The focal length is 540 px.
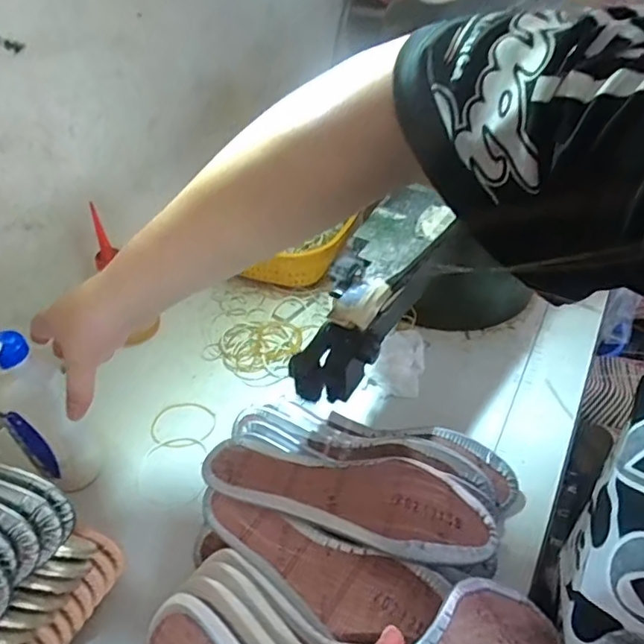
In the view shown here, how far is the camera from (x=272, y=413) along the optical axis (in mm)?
535

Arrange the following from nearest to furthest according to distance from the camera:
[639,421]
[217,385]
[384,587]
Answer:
1. [639,421]
2. [384,587]
3. [217,385]

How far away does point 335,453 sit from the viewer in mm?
490

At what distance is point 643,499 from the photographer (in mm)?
234

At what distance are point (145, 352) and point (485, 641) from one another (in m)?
0.482

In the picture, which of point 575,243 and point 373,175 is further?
point 373,175

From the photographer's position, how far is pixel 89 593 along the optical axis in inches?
16.12

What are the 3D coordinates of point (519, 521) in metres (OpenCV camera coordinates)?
(0.176, 0.178, 0.485)

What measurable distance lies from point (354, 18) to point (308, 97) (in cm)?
70.7

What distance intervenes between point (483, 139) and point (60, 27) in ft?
1.439

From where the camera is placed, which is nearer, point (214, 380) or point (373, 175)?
point (373, 175)

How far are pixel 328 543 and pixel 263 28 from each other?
70.0 centimetres

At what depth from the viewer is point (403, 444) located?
47.6 cm

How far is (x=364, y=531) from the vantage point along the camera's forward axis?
1.298 feet

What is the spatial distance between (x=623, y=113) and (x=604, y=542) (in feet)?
0.612

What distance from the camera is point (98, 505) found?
507 mm

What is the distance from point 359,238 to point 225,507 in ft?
0.845

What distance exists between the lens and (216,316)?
686 mm

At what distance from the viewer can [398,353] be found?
619mm

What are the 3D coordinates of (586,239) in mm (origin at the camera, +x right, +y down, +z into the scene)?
(125, -39, 258)

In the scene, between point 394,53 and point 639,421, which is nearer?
point 639,421

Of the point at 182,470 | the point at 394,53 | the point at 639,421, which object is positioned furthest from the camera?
the point at 182,470

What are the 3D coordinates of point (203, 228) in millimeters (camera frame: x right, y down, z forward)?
(-75, -59, 343)
